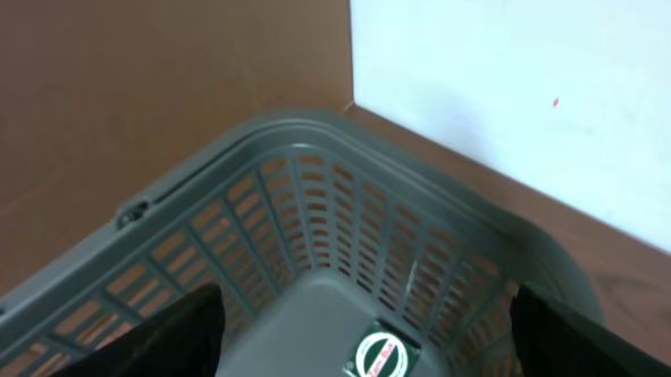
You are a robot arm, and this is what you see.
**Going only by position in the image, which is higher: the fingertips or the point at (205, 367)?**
The fingertips

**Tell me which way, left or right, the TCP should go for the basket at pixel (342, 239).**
Left

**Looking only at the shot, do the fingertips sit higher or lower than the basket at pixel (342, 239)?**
Lower

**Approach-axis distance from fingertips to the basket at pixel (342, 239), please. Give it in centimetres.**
Approximately 27 cm

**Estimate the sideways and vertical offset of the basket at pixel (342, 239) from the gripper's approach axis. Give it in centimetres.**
Left: 3 cm, down: 18 cm

